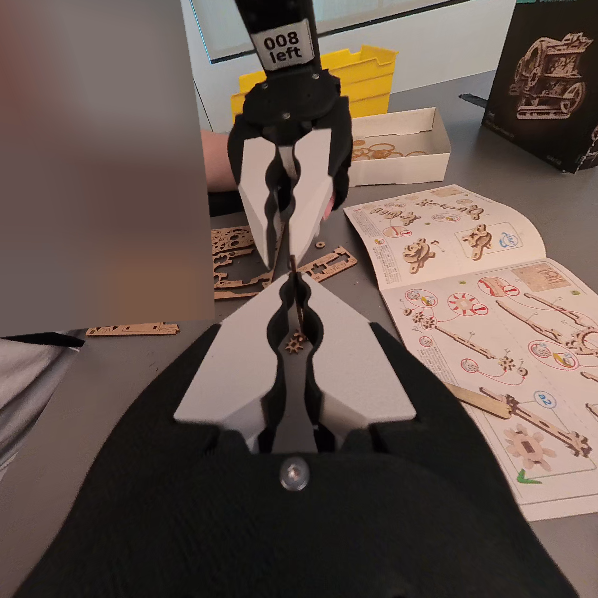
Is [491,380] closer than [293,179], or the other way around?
[491,380]

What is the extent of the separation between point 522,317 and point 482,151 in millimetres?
296

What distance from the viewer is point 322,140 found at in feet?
0.570

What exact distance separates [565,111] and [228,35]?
9.303ft

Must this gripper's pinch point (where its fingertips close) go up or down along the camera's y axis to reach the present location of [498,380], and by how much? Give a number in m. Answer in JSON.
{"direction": "down", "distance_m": 0.064}

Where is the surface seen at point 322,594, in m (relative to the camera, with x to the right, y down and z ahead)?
(0.003, 0.044, 0.037)

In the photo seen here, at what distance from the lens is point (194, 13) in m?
1.978

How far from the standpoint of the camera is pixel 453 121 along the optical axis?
17.34 inches

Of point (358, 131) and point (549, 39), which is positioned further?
point (358, 131)

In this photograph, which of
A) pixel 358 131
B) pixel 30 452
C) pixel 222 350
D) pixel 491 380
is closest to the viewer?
pixel 222 350

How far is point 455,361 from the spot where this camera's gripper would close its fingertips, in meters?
0.122

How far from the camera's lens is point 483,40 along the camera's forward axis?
2.148m

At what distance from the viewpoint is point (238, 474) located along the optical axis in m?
0.050

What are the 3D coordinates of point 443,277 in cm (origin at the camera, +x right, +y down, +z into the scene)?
(12.5, -1.9, 21.8)

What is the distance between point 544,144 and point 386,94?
0.262 metres

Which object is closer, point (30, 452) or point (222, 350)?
point (222, 350)

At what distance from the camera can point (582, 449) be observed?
5.07 inches

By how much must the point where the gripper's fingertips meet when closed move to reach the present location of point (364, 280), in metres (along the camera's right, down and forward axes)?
(0.062, -0.004, 0.080)

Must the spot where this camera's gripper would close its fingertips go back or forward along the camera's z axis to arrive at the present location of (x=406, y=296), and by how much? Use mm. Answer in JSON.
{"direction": "forward", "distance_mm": 56}

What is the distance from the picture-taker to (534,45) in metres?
0.296

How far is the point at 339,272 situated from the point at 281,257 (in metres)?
0.064

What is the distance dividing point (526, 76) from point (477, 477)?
18.77 inches

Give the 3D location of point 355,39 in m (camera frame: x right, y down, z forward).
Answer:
(0.474, -2.188, 2.117)

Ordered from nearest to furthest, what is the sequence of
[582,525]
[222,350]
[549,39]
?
1. [222,350]
2. [582,525]
3. [549,39]

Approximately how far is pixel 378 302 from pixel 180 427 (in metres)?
0.183

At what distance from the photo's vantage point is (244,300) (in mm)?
243

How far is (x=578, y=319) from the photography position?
172 mm
